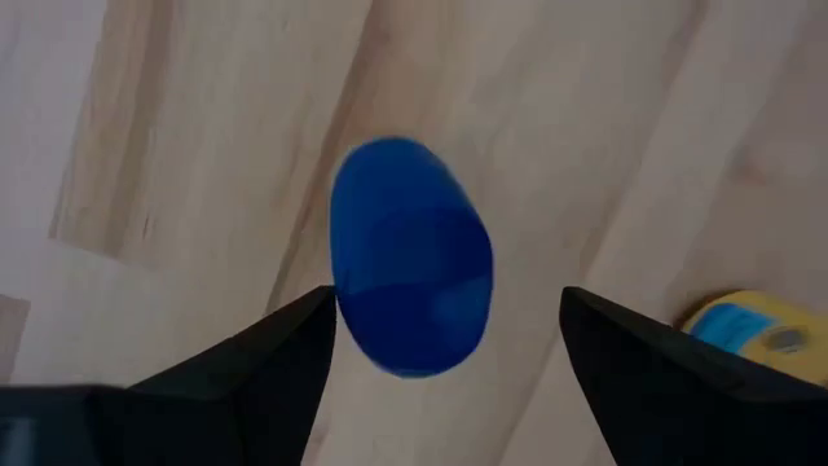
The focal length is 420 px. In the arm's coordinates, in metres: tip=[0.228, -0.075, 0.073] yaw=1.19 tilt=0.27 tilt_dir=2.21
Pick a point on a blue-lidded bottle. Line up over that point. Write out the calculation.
Blue-lidded bottle: at (413, 256)
Spot straight below the gripper: (455, 310)
Gap right in the picture ≈ -0.012 m
Gap up in the picture ≈ 0.016 m
Picture right, in the arm's axes = (cos(yaw), sin(yaw)) = (cos(1.19), sin(1.19)) = (0.372, 0.928)
Picture up, in the arm's axes = (-sin(yaw), cos(yaw)) = (-0.928, 0.372)
Move = gap right × picture right + gap up × picture up = -0.012 × (0.372, 0.928) + 0.016 × (-0.928, 0.372) = (-0.019, -0.005) m
New position = tip + move = (0.228, -0.075) + (-0.019, -0.005) = (0.209, -0.080) m
Length of the move = √((-0.019)² + (-0.005)²) = 0.01965 m
Lined up before moving (within 0.02 m)? 0.01965 < 0.02, so yes
